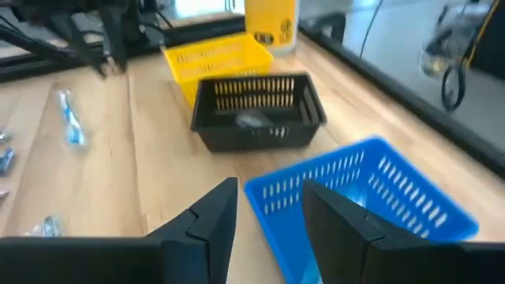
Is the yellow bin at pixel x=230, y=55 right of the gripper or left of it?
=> left
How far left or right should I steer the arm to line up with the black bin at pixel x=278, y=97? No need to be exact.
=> right by 3 cm
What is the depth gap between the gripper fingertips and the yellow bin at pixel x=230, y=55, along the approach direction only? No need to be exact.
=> 40 cm
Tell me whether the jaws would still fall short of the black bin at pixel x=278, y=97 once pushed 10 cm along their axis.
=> yep
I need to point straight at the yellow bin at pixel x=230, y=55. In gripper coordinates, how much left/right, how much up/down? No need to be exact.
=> left by 5 cm; up by 4 cm
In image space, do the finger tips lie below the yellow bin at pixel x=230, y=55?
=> yep
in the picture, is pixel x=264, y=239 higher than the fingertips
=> nope
